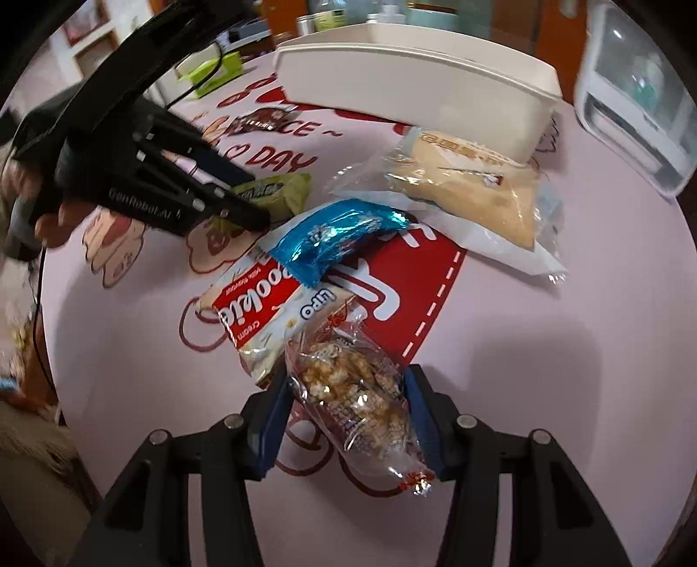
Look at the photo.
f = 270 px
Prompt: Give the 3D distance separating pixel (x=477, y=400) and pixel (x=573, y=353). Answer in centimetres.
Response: I'd say 7.7 cm.

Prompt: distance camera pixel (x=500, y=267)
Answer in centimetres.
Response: Its depth is about 14.9 cm.

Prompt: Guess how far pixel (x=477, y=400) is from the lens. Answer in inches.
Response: Depth: 4.7 in.

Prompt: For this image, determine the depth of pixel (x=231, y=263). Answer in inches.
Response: That's 6.6 in.

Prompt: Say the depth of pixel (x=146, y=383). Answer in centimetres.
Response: Around 13.7 cm.

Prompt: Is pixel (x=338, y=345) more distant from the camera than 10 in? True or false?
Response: false

